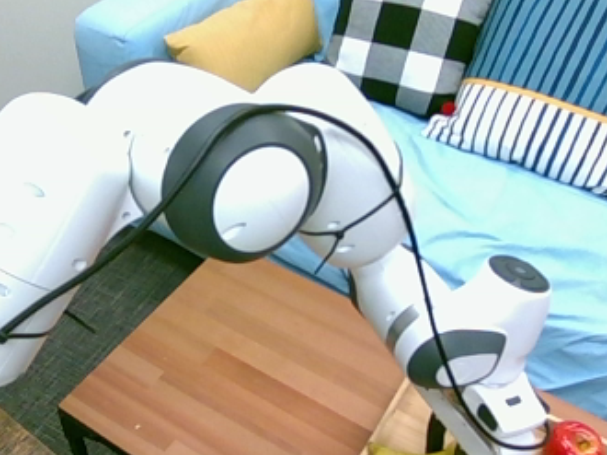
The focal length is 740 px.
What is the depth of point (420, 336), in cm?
77.4
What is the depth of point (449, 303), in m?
0.78
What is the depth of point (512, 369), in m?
0.83
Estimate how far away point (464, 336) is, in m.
0.76
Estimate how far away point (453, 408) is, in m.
0.93
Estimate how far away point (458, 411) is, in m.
0.92
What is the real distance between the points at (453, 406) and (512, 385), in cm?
9.4
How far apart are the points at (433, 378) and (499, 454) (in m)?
0.16
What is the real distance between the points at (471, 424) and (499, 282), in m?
0.21
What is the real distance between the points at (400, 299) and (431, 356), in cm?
7.7
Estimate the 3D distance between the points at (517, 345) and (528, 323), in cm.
3.1
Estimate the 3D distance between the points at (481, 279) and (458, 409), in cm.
20.8
